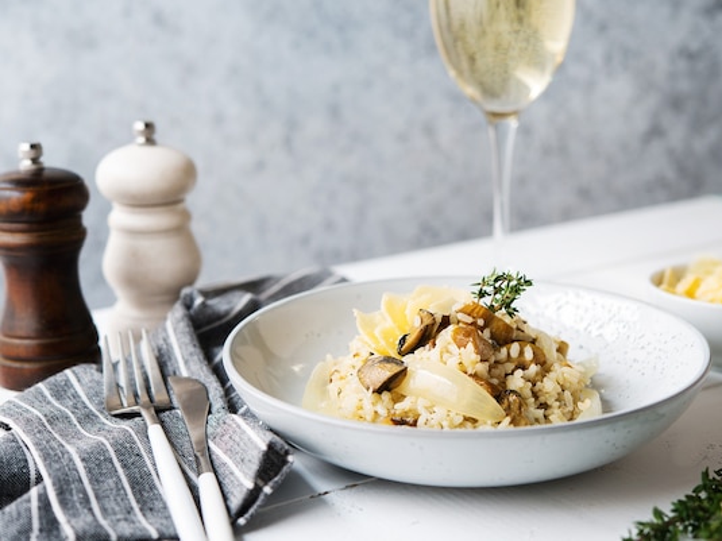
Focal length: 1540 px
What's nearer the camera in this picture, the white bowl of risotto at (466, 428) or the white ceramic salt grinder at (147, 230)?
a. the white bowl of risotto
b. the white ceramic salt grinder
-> a
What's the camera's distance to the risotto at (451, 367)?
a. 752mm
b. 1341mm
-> a
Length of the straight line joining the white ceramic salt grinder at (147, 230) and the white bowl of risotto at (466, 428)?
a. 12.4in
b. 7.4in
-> a
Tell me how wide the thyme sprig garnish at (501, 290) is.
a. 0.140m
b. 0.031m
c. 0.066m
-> b
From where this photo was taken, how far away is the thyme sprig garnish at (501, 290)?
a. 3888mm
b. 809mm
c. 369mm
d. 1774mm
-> b
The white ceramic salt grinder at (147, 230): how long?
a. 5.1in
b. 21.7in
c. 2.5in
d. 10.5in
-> a
